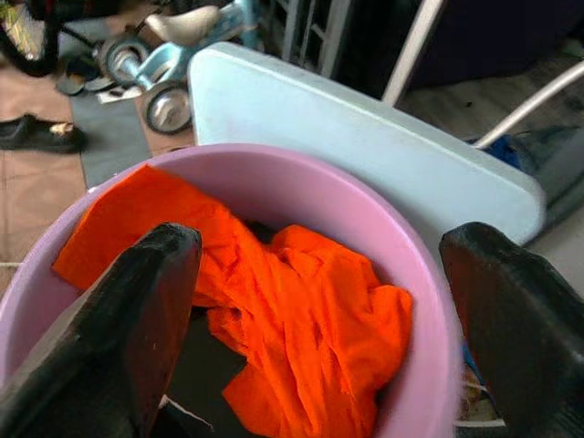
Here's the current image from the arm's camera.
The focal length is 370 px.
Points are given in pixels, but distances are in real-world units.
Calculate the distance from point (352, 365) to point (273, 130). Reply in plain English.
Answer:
Somewhere around 8.8in.
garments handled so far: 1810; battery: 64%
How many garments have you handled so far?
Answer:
1810 garments
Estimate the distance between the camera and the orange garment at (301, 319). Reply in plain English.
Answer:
It's about 12.1in away.
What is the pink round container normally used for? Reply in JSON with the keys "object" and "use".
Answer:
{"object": "pink tub", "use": "holding or carrying things such as laundry or water"}
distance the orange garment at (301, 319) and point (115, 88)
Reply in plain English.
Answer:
I'd say 43.6in.
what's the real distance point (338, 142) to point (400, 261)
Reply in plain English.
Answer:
That's roughly 4.7in.
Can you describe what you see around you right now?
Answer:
My two dark gripper fingers are over a round pink tub holding bright orange fabric and something dark beneath it. Behind the tub is a pale, rounded board, and further back on the tiled floor there are a small light blue ride-on with wheels and some dark footwear.
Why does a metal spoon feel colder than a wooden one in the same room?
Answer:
Metal conducts heat away from your hand faster than wood does.
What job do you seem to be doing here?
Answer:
I seem to be handling laundry, either picking cloth out of a tub or putting it in.
